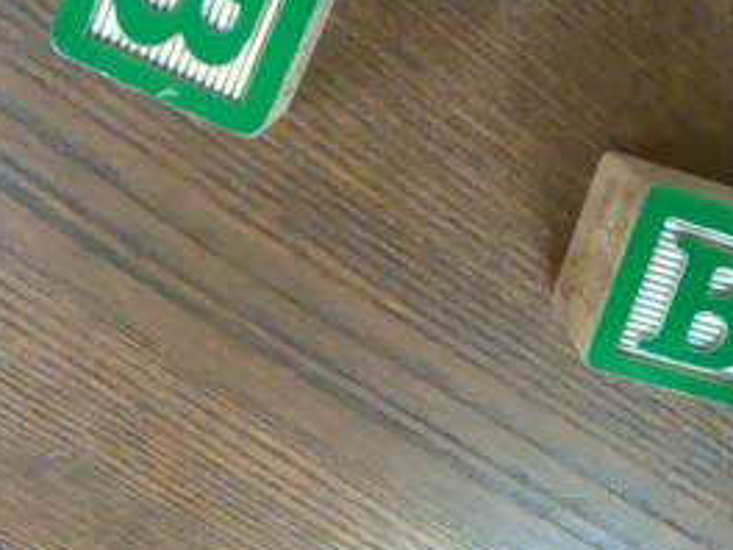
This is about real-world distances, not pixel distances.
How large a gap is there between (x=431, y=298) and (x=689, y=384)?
0.049m

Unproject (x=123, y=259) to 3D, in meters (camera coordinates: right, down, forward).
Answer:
(-0.042, -0.003, 0.164)

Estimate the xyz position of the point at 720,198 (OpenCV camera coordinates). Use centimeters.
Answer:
(5.2, -1.1, 12.8)

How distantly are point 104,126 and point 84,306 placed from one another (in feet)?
0.106

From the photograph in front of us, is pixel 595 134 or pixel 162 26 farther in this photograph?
pixel 595 134

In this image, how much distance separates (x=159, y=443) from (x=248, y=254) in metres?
0.041

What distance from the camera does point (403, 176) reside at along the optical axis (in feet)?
0.515

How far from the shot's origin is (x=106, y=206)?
161mm

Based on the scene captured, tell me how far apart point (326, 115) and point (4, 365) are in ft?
0.242

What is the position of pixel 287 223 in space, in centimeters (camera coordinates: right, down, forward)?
(-1.3, -0.9, 16.0)

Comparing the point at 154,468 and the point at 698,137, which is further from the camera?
the point at 154,468

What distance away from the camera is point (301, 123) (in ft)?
0.510

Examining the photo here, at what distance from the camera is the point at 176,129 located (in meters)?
0.157

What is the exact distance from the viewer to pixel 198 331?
0.167 meters

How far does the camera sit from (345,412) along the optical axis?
6.70 inches

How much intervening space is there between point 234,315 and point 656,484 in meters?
0.087

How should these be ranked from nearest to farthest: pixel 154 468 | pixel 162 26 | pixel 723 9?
pixel 162 26 < pixel 723 9 < pixel 154 468

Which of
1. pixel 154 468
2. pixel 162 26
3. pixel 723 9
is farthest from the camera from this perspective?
pixel 154 468

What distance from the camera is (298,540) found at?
0.585ft

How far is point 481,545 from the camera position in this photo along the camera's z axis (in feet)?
0.582

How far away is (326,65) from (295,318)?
1.77 inches

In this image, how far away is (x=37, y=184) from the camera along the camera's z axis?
0.160 meters

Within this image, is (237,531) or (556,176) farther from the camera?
(237,531)
